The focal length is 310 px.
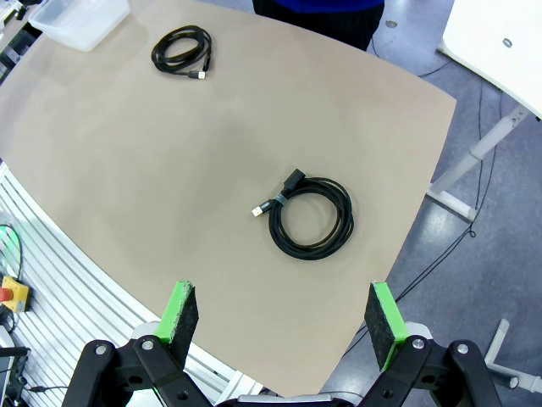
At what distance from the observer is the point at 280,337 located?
41.4cm

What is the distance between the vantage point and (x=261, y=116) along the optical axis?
1.672ft

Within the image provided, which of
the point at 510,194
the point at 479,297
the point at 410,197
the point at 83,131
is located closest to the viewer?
the point at 410,197

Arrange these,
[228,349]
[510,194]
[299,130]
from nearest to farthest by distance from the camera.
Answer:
[228,349]
[299,130]
[510,194]

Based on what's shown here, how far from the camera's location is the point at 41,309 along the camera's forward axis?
601mm

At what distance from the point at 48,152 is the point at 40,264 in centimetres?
30.4

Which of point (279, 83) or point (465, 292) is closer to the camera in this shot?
point (279, 83)

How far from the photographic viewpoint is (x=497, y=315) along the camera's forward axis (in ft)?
3.74

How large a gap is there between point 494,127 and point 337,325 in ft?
2.65

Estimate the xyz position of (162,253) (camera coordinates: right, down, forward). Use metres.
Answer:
(-0.175, 0.067, 0.462)

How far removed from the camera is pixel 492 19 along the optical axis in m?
0.57

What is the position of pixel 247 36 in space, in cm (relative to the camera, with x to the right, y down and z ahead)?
(-5.2, -36.3, 56.7)

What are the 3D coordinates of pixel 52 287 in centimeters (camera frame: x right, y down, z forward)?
(-55.4, 19.2, 61.3)

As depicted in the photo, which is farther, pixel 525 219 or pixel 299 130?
pixel 525 219

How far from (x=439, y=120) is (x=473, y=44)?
0.30 meters

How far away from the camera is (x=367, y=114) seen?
495mm

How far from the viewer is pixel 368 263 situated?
1.414ft

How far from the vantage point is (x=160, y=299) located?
1.453 ft

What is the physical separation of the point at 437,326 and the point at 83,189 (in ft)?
4.60

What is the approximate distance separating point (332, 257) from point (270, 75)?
13.53 inches

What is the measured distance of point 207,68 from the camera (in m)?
0.55

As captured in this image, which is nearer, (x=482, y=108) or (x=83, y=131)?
(x=83, y=131)

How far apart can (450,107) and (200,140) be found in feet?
1.53
